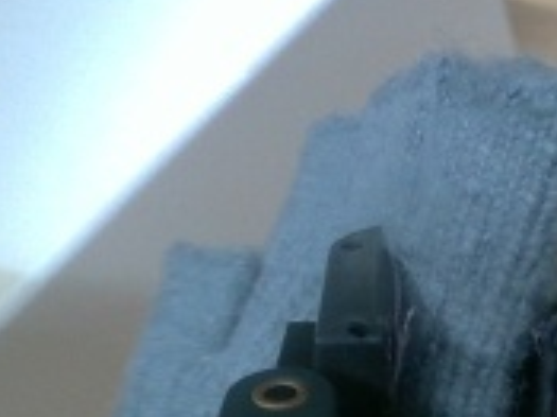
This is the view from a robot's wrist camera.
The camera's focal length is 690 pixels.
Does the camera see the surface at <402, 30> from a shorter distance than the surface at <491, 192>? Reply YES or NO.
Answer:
NO
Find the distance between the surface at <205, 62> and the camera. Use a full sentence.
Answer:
The range from the camera to the surface at <205, 62> is 0.468 m.
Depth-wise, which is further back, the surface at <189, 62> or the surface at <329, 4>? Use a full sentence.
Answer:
Given the surface at <189, 62> and the surface at <329, 4>, the farther one from the lens is the surface at <189, 62>.
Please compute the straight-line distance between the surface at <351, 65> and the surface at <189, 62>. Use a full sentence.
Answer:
The actual distance between the surface at <351, 65> and the surface at <189, 62> is close to 0.217 m.
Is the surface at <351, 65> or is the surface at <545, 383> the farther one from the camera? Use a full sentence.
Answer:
Looking at the surface at <351, 65> and the surface at <545, 383>, the one further back is the surface at <351, 65>.
